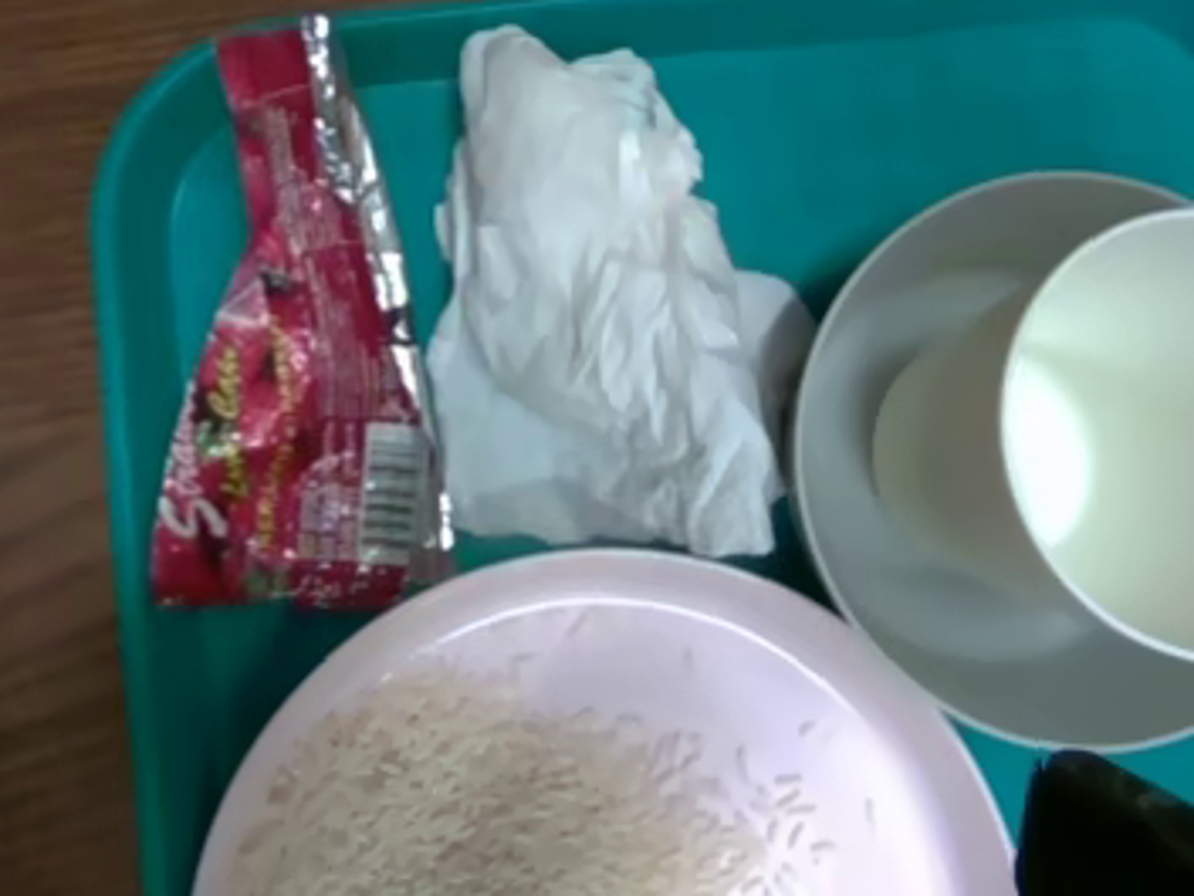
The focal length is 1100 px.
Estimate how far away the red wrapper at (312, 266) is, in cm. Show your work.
Physical size ~ 13.1 cm
Endpoints: (300, 608), (321, 16)
Size in pixels = sqrt((321 - 300)**2 + (608 - 16)**2) = 592 px
Distance from the camera = focal length * physical size / size in pixels = 1100 * 13.1 / 592 = 24.3 cm
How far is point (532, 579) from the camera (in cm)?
25.0
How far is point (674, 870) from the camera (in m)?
0.256
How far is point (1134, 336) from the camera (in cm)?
22.4
